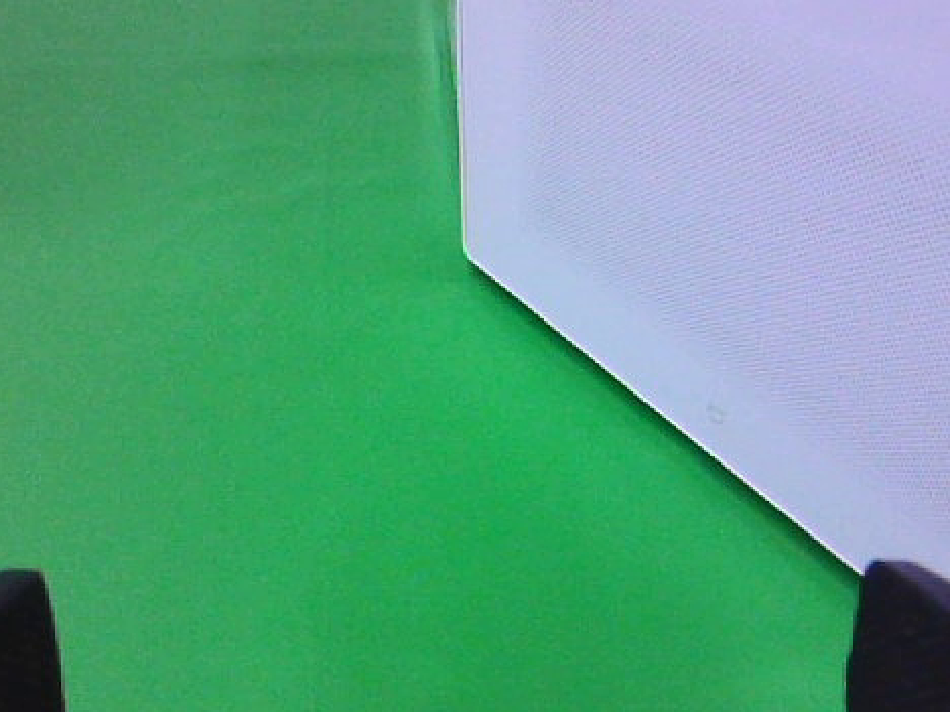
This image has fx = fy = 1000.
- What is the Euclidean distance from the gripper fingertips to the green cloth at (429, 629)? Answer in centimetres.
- 29.7 cm away.
